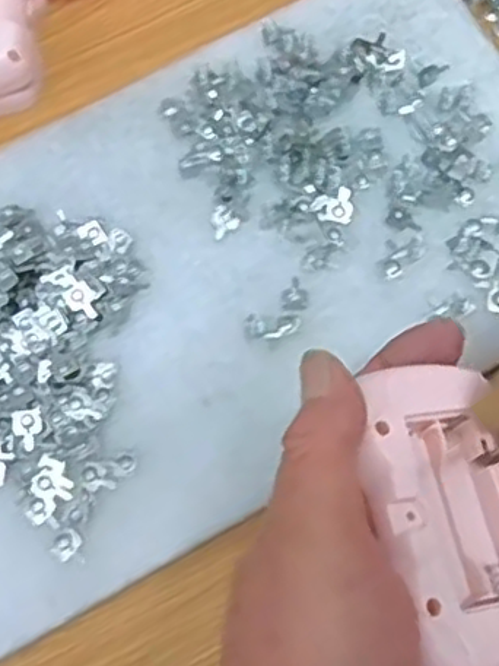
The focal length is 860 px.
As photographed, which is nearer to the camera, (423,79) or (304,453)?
(304,453)

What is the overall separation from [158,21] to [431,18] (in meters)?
0.128

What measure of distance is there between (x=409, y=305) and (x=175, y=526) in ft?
0.389

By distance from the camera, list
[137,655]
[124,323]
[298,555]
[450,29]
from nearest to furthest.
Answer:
[298,555] → [137,655] → [124,323] → [450,29]

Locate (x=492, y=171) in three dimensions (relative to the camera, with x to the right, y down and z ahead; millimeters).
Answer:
(98, -65, 342)

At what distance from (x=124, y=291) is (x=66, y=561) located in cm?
10.2

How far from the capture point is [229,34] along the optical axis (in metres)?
0.376

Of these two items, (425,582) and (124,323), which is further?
(124,323)

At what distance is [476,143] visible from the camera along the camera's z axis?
13.67 inches

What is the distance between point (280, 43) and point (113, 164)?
9.3cm

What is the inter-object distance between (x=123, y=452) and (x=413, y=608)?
13.3 cm

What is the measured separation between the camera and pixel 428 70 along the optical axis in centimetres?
35.8

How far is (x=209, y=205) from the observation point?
350 millimetres

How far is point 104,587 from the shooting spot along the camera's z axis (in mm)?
305

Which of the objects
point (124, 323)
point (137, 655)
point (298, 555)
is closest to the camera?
point (298, 555)

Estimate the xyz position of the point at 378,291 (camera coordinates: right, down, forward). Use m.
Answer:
(0.050, -0.016, 0.330)

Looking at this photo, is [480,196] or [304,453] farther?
[480,196]

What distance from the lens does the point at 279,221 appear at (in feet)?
1.122

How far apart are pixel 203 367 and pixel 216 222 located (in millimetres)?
61

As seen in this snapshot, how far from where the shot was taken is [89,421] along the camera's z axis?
323 mm

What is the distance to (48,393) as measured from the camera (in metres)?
0.326

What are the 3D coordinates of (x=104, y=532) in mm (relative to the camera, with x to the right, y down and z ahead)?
(-51, 70, 310)

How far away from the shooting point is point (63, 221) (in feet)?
1.152
